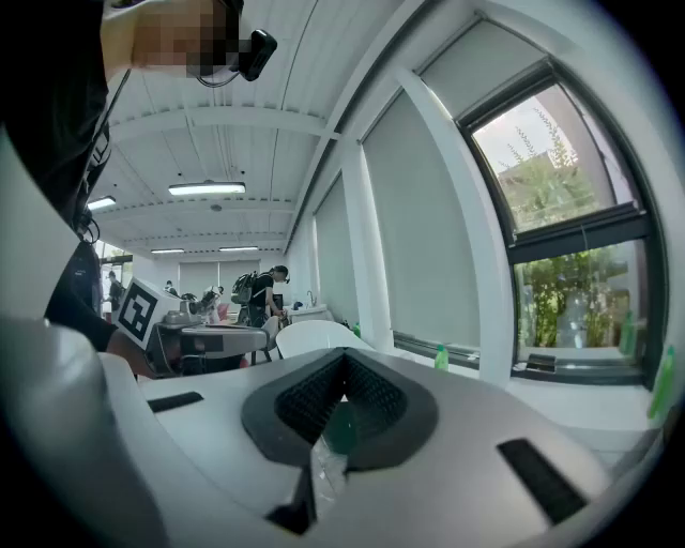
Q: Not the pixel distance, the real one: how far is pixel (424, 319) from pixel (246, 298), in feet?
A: 6.0 feet
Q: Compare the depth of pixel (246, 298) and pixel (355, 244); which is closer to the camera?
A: pixel (355, 244)
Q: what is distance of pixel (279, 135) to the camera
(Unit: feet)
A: 5.0 feet
